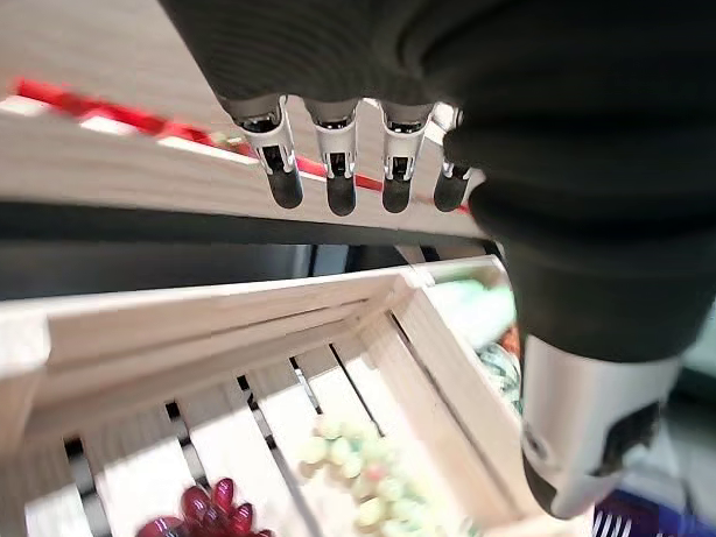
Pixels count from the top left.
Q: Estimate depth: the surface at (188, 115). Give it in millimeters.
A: Around 214 mm.
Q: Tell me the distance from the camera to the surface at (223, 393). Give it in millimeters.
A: Around 343 mm.
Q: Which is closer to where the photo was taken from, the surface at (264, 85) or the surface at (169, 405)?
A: The surface at (264, 85) is in front.
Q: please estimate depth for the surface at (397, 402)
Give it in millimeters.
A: That's 493 mm.
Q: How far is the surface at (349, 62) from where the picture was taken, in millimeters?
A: I'd say 65 mm.
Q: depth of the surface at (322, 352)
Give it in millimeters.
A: Close to 454 mm.
